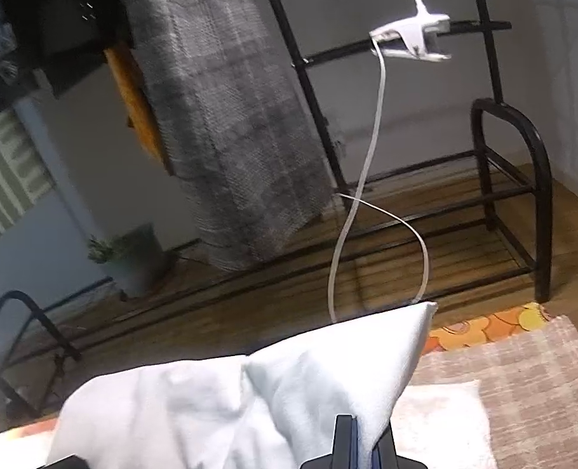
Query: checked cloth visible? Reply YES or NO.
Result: YES
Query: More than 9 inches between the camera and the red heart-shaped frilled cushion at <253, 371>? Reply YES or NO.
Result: There isn't a red heart-shaped frilled cushion in this view.
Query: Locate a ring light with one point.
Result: No ring light in view, so I can't say.
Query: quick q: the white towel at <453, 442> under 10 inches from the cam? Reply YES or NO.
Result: YES
